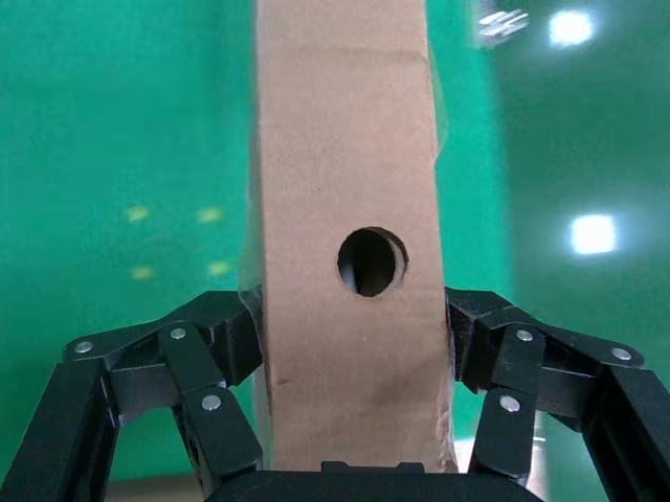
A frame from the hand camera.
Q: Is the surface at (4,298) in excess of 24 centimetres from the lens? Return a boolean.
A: true
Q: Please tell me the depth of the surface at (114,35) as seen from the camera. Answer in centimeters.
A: 48.3
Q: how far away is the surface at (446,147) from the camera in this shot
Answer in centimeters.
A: 55.2
